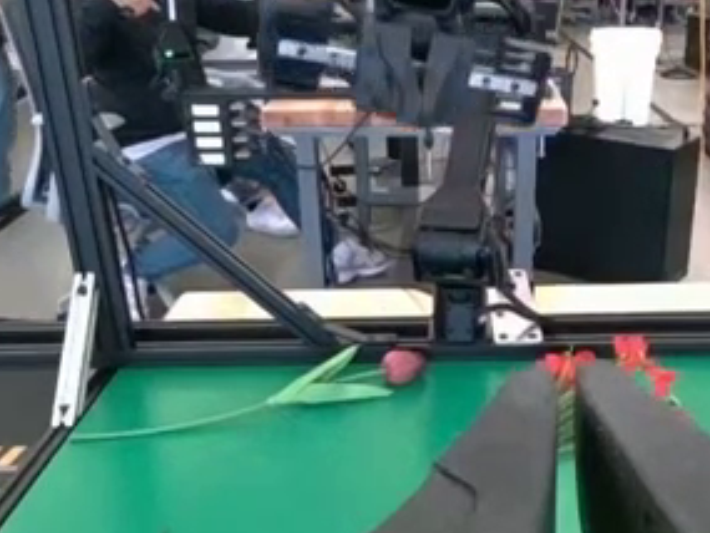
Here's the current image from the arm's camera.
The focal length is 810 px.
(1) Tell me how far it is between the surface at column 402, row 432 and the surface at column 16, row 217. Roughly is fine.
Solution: 360 centimetres
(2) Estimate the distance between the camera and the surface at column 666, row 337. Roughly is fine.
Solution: 84 centimetres
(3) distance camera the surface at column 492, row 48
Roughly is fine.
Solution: 54 centimetres
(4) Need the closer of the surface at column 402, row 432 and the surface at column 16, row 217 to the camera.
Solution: The surface at column 402, row 432
